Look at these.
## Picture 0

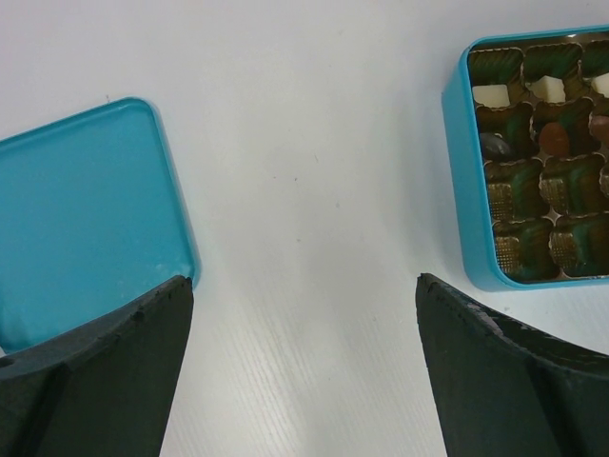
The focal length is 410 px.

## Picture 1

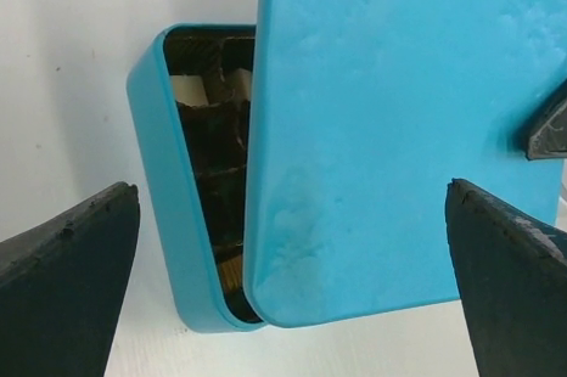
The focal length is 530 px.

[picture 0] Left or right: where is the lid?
left
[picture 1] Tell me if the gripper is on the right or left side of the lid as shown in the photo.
left
